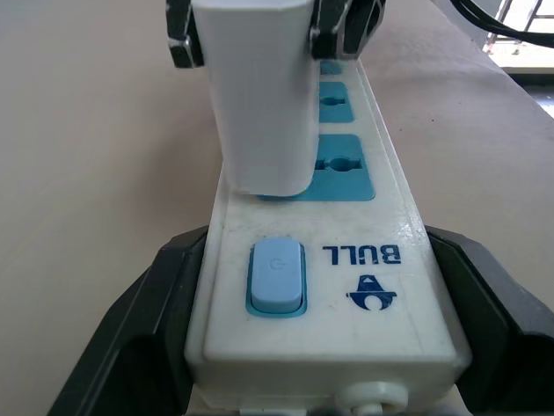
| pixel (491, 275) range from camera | 6.7 cm |
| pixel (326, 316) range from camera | 7.3 cm |
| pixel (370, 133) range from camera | 12.2 cm |
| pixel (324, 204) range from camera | 9.6 cm |
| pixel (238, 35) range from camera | 6.3 cm |
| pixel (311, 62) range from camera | 7.0 cm |
